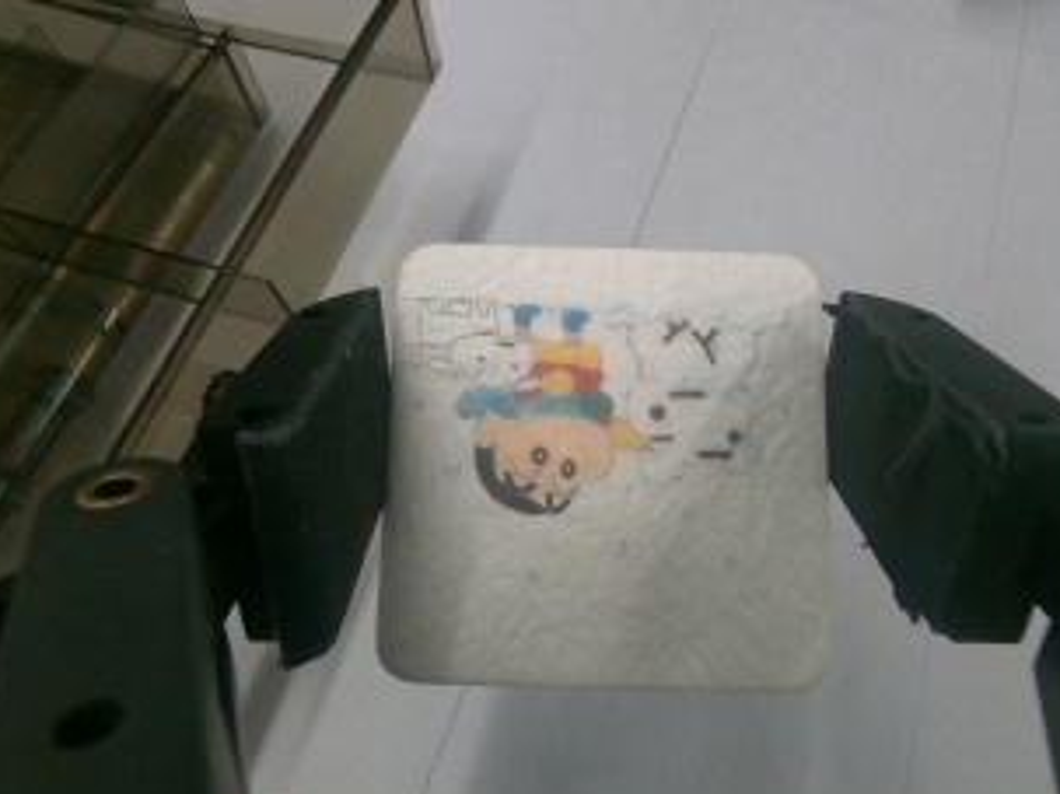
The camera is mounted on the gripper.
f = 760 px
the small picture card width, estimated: 52 millimeters
